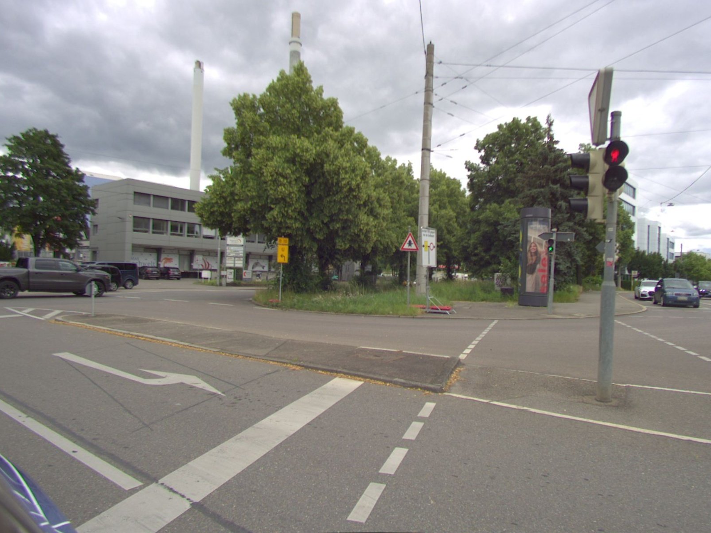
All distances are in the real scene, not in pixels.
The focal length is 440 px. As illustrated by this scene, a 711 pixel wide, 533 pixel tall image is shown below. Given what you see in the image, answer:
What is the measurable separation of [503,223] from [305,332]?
27033 mm

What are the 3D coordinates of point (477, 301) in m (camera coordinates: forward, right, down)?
(27.87, 7.75, 2.19)

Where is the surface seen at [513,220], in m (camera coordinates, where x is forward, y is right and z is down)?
(29.47, 10.69, -3.00)

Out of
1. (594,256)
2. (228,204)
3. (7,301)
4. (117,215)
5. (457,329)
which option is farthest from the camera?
(117,215)

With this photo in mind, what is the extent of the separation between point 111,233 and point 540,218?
187 ft

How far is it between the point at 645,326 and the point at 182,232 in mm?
61298

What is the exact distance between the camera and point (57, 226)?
1375 inches

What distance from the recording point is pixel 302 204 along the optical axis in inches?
954

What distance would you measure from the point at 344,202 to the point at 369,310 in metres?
7.02

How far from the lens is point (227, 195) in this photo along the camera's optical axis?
25499 mm

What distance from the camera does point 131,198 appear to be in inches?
2311

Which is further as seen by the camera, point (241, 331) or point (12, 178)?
point (12, 178)

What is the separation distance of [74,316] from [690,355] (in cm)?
1770

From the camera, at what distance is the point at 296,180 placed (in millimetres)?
23637

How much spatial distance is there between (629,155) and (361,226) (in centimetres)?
1894

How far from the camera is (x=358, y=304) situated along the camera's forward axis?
2028cm

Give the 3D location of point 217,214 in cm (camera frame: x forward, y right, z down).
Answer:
(2598, -796, -291)

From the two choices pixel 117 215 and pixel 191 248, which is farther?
pixel 191 248

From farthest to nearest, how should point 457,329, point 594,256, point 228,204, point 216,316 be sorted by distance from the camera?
point 594,256 → point 228,204 → point 216,316 → point 457,329

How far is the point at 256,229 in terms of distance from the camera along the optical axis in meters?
24.6

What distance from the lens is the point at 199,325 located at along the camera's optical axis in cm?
1406

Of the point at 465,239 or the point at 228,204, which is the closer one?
the point at 228,204

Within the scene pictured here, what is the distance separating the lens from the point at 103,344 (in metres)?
9.87
